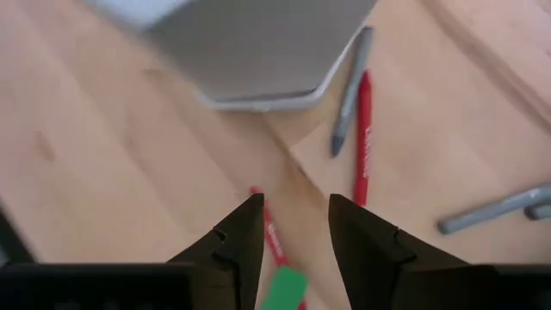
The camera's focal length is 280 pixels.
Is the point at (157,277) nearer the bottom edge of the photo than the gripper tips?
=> Yes.
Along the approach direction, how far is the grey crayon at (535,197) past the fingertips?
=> 0.050 m.
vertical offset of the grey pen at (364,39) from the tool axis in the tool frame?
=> Up 0.063 m.
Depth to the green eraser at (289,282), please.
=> 0.173 m.
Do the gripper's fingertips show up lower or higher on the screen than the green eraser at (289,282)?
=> Higher.
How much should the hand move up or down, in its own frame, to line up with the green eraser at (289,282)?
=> Down 0.078 m.
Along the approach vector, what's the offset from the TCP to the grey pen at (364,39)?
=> 0.101 m.
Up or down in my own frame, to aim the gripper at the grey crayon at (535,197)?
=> Down.
